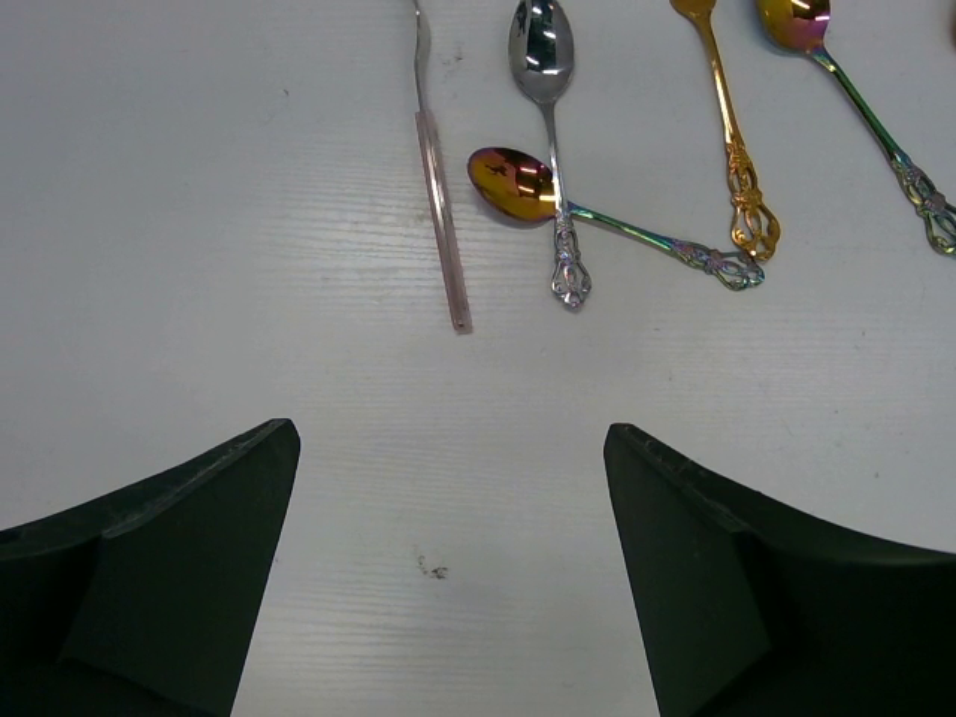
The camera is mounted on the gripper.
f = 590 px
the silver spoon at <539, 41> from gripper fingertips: 0.238 meters
